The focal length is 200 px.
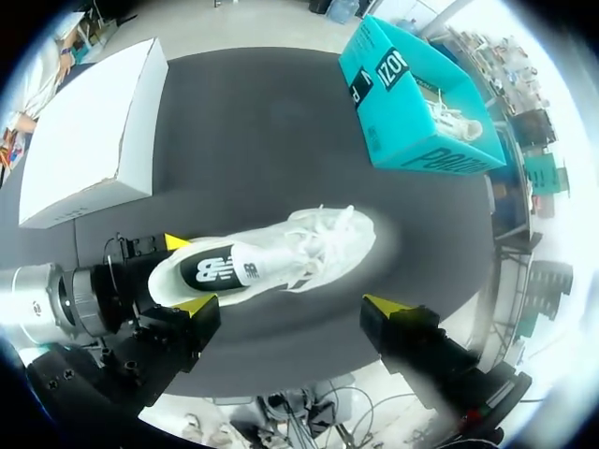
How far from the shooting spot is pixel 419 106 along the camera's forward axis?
0.594 feet

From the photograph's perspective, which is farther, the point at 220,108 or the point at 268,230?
the point at 220,108

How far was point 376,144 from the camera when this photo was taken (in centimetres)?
29.5

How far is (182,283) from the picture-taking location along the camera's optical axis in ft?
0.685

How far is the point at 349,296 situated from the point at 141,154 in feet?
1.306

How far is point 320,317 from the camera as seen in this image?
30.0cm

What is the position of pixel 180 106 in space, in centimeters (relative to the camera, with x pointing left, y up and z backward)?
(19.9, 21.2, -25.8)

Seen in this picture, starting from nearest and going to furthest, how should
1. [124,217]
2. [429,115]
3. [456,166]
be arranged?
[429,115], [124,217], [456,166]

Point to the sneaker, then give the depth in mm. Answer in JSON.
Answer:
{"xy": [272, 263], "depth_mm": 204}

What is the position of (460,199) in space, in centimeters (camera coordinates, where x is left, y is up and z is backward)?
(-45.6, 7.4, -39.3)

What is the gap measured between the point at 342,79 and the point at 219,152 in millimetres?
301

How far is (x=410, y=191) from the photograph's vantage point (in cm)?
34.7

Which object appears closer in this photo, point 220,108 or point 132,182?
point 132,182

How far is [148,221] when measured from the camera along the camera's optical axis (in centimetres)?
24.7

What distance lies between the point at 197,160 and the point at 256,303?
23.6 cm

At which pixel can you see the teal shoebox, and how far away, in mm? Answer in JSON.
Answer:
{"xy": [412, 104], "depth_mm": 192}

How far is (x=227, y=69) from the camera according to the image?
276mm

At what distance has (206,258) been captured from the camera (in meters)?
0.222

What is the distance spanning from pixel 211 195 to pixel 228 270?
4.46 inches
